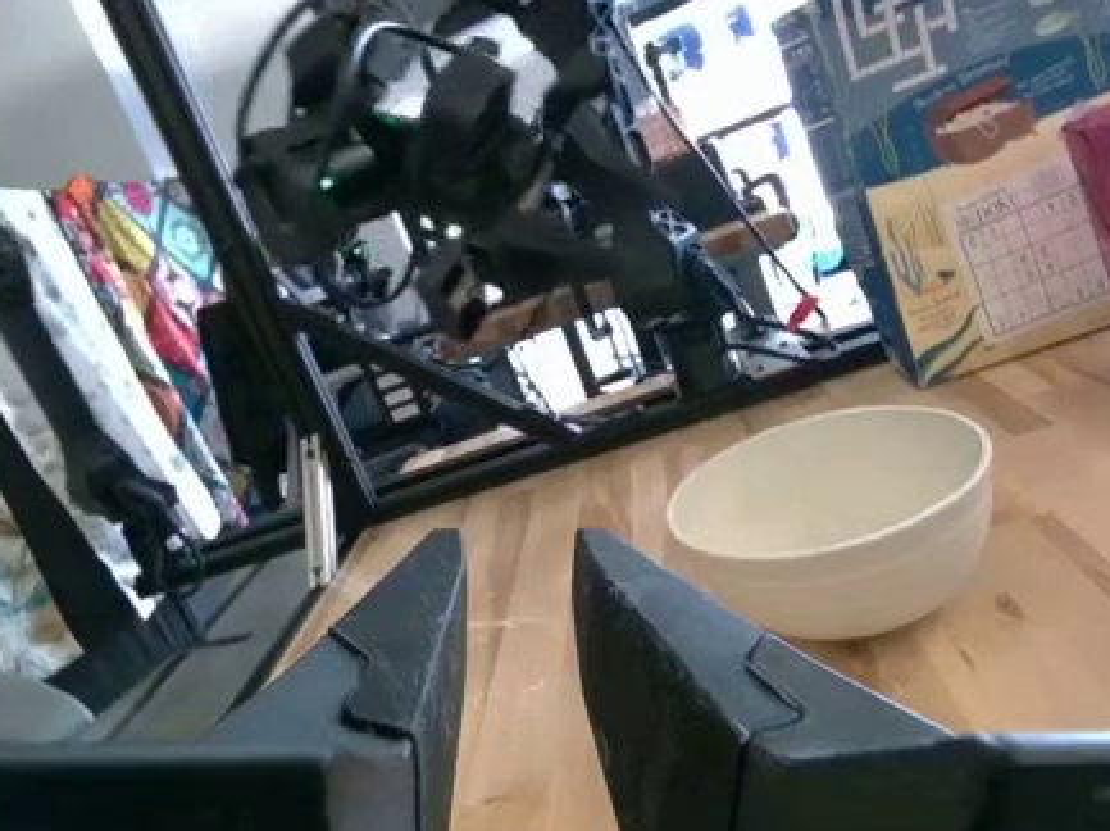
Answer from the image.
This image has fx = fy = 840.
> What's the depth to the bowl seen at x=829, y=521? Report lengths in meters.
0.452 meters
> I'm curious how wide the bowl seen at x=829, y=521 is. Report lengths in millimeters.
138 millimeters
